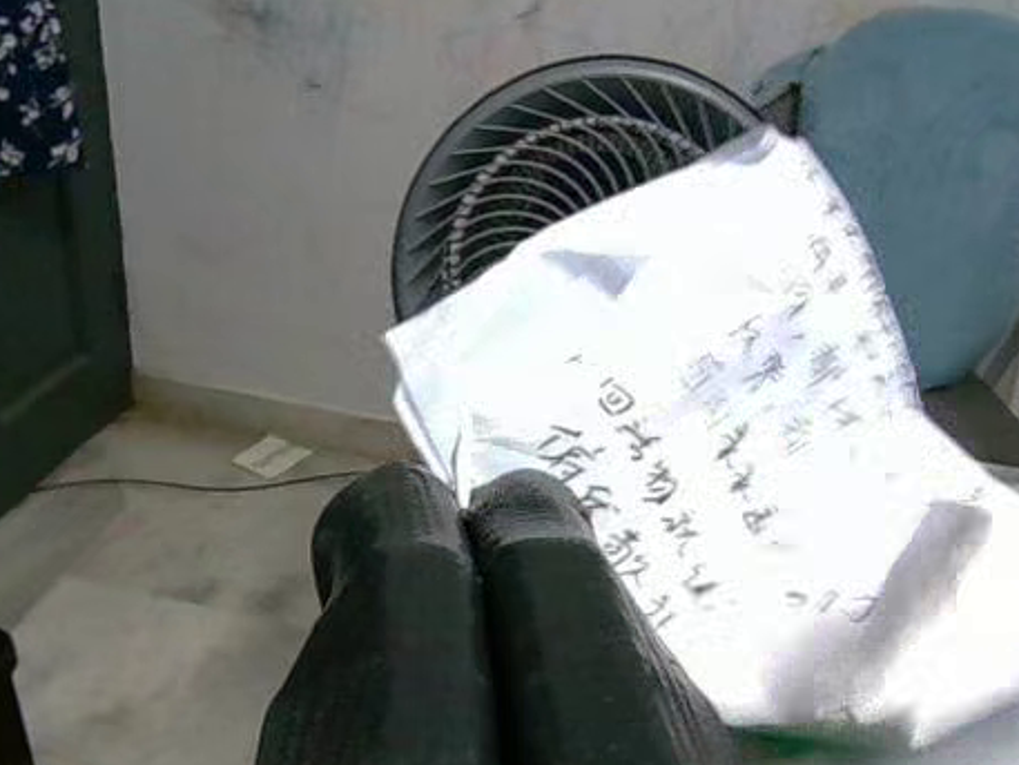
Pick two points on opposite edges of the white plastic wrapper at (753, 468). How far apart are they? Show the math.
Actual size ≈ 8.1 cm
Edges: (551, 225), (964, 723)
Size in pixels = √((964 - 551)² + (723 - 225)²) = 647 px
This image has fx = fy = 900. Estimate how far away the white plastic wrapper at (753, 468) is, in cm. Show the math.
Distance from the camera = focal length × actual size / size in pixels = 900 × 8.1 / 647 = 11.3 cm
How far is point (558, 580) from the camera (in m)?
0.070
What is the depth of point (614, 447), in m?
0.120
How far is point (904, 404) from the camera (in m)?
0.122
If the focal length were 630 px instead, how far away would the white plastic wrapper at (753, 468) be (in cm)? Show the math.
Distance from the camera = focal length × actual size / size in pixels = 630 × 8.1 / 647 = 7.9 cm
